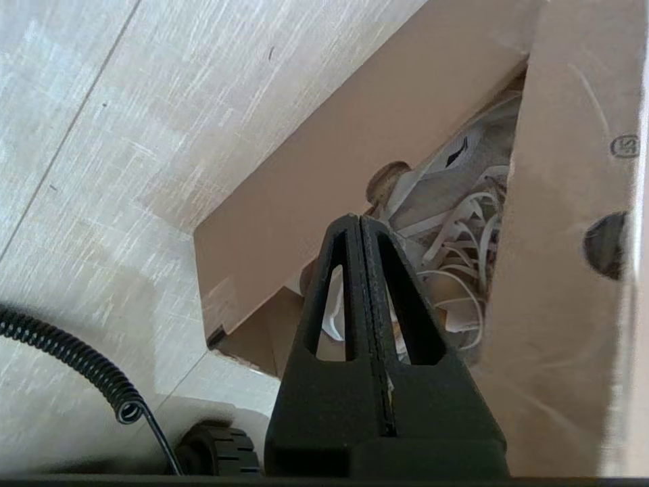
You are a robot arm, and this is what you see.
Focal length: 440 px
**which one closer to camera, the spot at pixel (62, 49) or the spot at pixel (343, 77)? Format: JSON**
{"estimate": "spot at pixel (62, 49)"}

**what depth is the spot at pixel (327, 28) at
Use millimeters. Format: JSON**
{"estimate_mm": 315}

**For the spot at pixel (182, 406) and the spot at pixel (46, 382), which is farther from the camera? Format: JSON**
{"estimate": "spot at pixel (182, 406)"}

